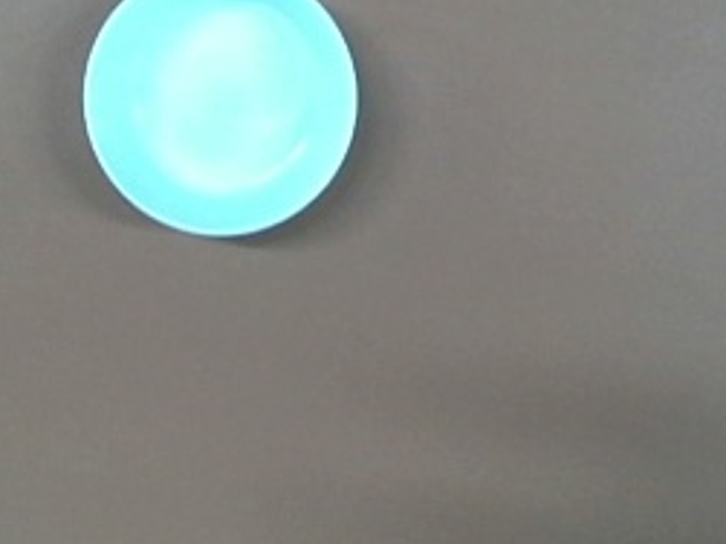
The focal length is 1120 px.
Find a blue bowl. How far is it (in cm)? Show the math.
Pixel: (218, 99)
Edges: (123, 0), (317, 195)
Apparent size = √((317 − 123)² + (195 − 0)²) = 275 px
True size ≈ 12.4 cm
Depth = focal length × true size ÷ apparent size = 1120 × 12.4 ÷ 275 = 50.5 cm
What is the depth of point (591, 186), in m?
0.535
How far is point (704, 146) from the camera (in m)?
0.531
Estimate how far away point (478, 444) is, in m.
0.550
